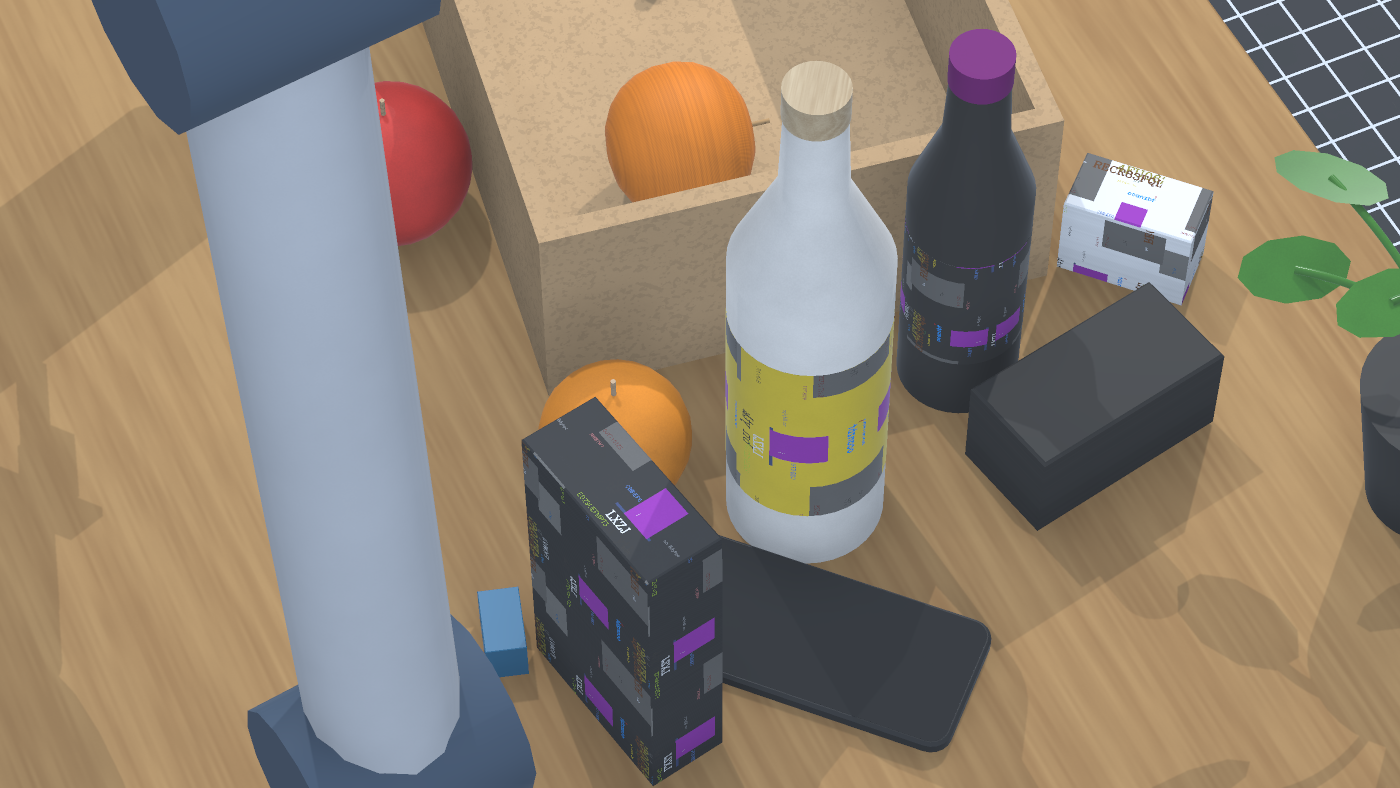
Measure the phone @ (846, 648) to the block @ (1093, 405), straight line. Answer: Around 0.16 m
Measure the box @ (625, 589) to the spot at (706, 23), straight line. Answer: Around 0.47 m
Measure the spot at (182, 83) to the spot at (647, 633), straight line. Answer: Around 0.47 m
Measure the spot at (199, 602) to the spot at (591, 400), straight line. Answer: Around 0.25 m
